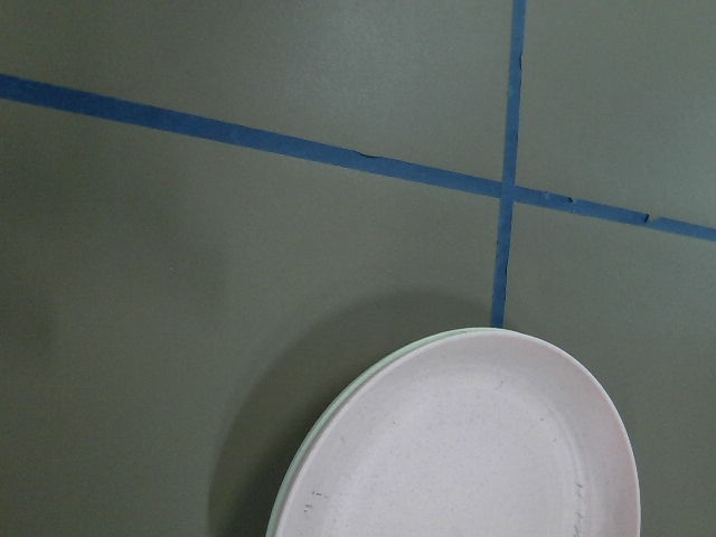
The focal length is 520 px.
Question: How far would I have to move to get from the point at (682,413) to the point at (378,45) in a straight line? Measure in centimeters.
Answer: 33.6 centimeters

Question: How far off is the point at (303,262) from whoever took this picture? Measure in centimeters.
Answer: 26.2 centimeters

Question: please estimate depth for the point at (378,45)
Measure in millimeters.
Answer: 280 millimeters

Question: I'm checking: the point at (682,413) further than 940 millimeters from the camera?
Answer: no

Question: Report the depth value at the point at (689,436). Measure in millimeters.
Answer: 384 millimeters

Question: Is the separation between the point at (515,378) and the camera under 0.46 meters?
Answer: yes

